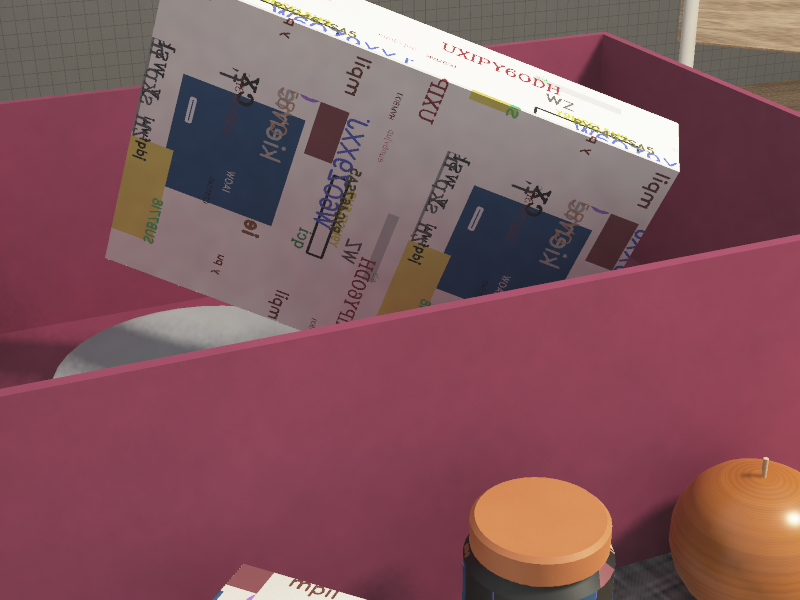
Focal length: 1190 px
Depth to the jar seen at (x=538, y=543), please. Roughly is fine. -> 479 millimeters
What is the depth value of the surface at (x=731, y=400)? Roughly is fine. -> 599 millimeters
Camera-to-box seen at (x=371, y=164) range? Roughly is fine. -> 651 millimeters
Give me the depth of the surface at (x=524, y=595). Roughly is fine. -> 478 millimeters
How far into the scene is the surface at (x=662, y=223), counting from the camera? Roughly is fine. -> 911 millimeters
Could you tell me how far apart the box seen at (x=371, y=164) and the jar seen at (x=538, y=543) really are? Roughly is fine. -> 254 millimeters
